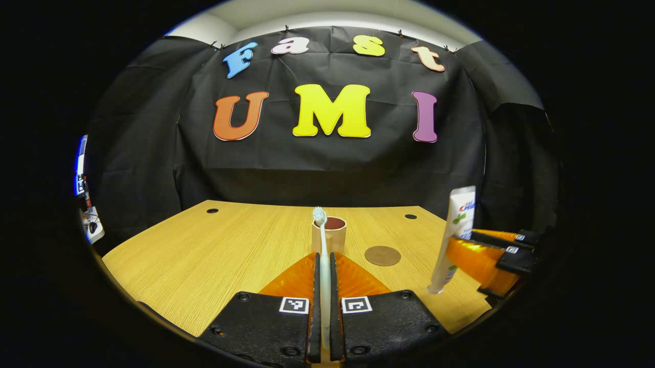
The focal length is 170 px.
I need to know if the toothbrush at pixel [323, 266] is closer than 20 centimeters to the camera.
yes
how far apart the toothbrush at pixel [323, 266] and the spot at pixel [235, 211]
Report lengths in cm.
approximately 56.3 centimeters
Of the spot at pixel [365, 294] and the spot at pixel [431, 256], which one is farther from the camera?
the spot at pixel [431, 256]
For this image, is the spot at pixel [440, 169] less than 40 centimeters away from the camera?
no
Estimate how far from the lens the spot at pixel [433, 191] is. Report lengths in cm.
approximately 69.6 centimeters
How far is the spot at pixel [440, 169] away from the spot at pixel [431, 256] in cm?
approximately 56.2 centimeters
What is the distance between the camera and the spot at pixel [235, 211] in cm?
approximately 56.8 centimeters
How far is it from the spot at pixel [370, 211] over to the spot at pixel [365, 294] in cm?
approximately 59.0 centimeters
